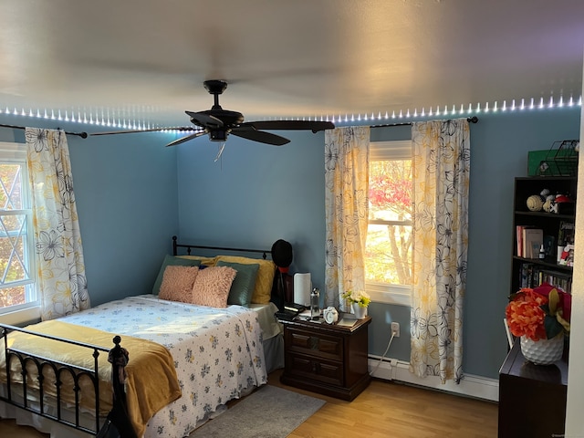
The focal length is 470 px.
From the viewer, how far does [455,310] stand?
3.69 metres

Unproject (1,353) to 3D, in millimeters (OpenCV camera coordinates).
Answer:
(-1990, 922, 3223)

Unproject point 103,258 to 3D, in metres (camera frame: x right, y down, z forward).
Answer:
(-1.75, 0.37, 4.38)

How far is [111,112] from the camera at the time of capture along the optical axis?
3.59 m

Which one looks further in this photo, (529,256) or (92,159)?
(92,159)

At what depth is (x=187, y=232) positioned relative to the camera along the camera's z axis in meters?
5.17

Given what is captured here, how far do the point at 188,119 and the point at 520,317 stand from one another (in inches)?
119

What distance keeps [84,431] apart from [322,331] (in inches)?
72.3

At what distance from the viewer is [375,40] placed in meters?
1.80

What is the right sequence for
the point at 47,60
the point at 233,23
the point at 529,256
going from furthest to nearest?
1. the point at 529,256
2. the point at 47,60
3. the point at 233,23

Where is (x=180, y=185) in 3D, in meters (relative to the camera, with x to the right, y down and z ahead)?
(-1.23, -0.37, 5.17)

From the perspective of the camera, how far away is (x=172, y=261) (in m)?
4.69

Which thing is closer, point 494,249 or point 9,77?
point 9,77

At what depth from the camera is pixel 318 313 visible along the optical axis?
4.03 m

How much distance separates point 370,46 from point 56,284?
3262 millimetres

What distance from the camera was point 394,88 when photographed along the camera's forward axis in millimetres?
2750

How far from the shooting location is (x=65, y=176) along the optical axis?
12.9 ft

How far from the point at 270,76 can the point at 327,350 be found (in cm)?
234

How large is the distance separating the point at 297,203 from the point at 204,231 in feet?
3.87

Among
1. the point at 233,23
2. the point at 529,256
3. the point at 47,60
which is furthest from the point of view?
the point at 529,256

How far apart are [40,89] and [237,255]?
99.7 inches

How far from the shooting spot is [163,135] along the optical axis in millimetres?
4992

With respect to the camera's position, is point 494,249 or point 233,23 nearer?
point 233,23
